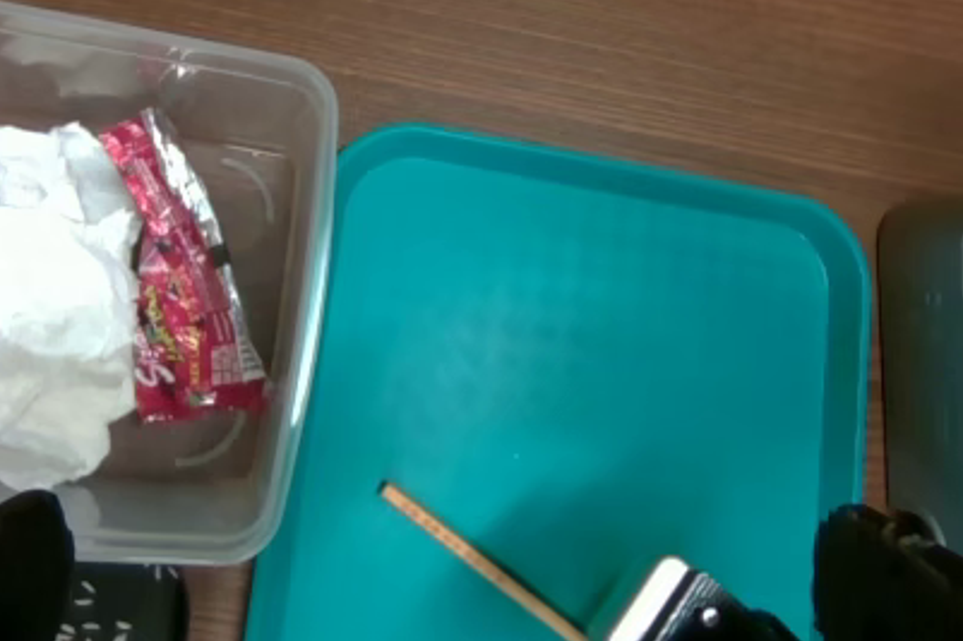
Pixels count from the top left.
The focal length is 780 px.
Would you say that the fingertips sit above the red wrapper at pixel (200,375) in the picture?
No.

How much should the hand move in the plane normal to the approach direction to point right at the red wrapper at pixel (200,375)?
11.0cm to the left and 12.8cm down.

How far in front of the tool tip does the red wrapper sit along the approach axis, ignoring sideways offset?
About 22.0cm.

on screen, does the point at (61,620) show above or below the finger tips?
Below.

